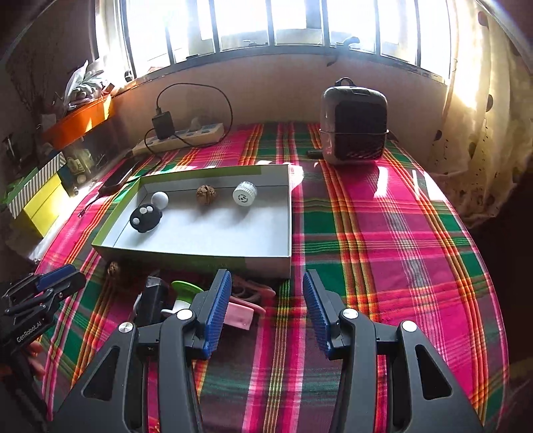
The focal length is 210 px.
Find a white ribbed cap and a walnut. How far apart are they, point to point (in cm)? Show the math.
White ribbed cap: at (244, 194), depth: about 24.5 cm
Walnut: at (206, 195), depth: about 25.2 cm
Difference across the image: about 5.0 cm
Depth difference = 25.2 - 24.5 = 0.7 cm
Straight-line distance = sqrt(difference across the image^2 + depth difference^2) = sqrt(5.0^2 + 0.7^2) = 5.0 cm
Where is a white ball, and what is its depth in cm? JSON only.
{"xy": [160, 199], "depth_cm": 26.1}
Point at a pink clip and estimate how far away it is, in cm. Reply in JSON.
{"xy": [238, 316], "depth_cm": 14.2}
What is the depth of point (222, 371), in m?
0.128
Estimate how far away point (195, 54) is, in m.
0.391
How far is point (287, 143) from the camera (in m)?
0.401
